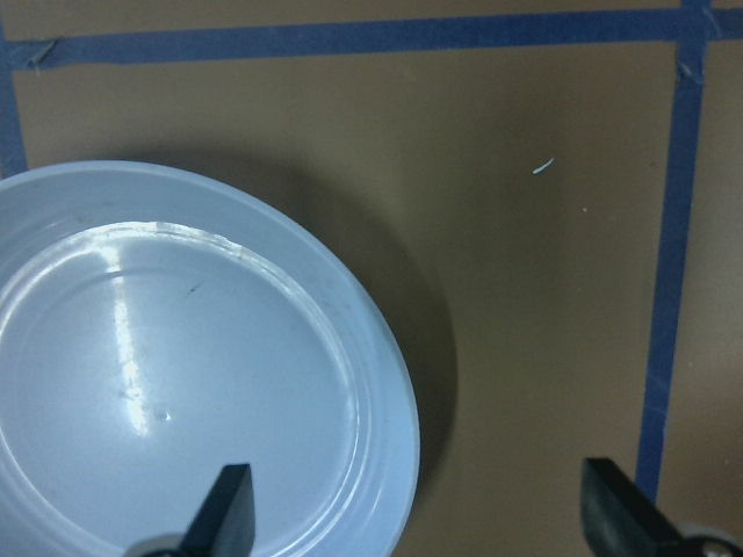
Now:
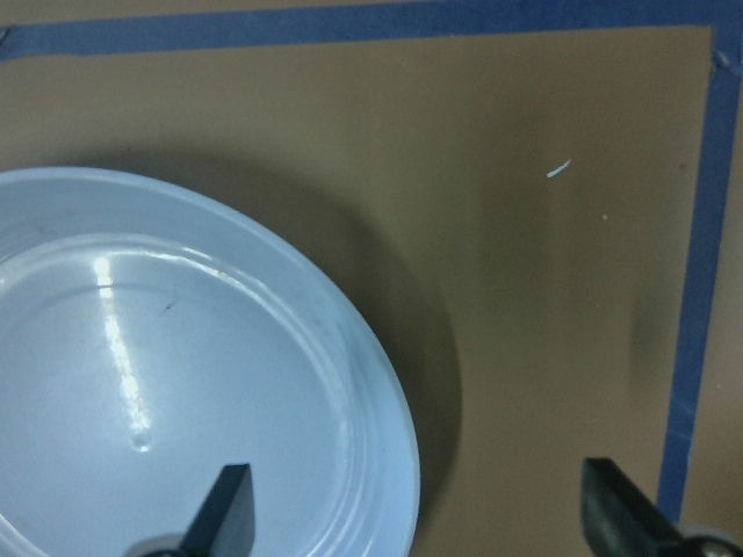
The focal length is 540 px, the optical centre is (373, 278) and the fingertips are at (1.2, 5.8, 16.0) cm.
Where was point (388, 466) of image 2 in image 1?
[391, 436]
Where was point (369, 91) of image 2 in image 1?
[376, 96]
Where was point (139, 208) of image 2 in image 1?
[171, 198]
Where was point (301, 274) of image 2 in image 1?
[315, 258]
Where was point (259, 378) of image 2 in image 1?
[274, 355]
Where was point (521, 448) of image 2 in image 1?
[513, 424]
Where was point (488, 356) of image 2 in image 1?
[482, 337]
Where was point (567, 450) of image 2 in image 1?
[554, 426]
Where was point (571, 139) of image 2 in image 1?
[555, 140]
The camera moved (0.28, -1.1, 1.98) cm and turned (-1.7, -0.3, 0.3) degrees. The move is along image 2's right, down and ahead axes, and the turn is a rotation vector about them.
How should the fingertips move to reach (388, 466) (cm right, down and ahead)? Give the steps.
Match in image 1: (391, 436)
Lens distortion: small
With the camera's turn undone = (391, 436) rotated by (1.7, 0.3, -0.3) degrees = (394, 419)
Shift in y = 419 − 466 = -47 px
Pixels from centre = 419 − 278 = 141 px
Depth = (focal length × move down − pixels from centre × move ahead) / shift = (540 × (-1.1) − 141 × 1.98) / (-47) = (-594 − 279.18) / (-47) = -873.18 / (-47) = 18.6 cm
Right of the camera = (x − centre x) × depth / focal length = (388 − 373) × 18.6 / 540 = 0.5 cm
Down from the camera = (y − centre y) × depth / focal length = (466 − 278) × 18.6 / 540 = 6.5 cm
From the fingertips = (right, down, depth) − fingertips = (0.5, 6.5, 18.6) − (1.2, 5.8, 16.0) = (-0.7, 0.7, 2.6) cm
Is that point where the fingertips would close? no
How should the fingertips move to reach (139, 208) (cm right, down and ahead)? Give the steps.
Match in image 1: (171, 198)
Lens distortion: small
With the camera's turn undone = (171, 198) rotated by (1.7, 0.3, -0.3) degrees = (173, 183)
Shift in x = 173 − 139 = 34 px
Pixels from centre = 173 − 373 = -200 px
Depth = (focal length × move right − pixels from centre × move ahead) / shift = (540 × 0.28 − (-200) × 1.98) / 34 = (151.2 − (-396)) / 34 = 547.2 / 34 = 16.1 cm
Right of the camera = (x − centre x) × depth / focal length = (139 − 373) × 16.1 / 540 = -7.0 cm
Down from the camera = (y − centre y) × depth / focal length = (208 − 278) × 16.1 / 540 = -2.1 cm
From the fingertips = (right, down, depth) − fingertips = (-7.0, -2.1, 16.1) − (1.2, 5.8, 16.0) = (-8.2, -7.9, 0.1) cm
Is that point where the fingertips would close? no
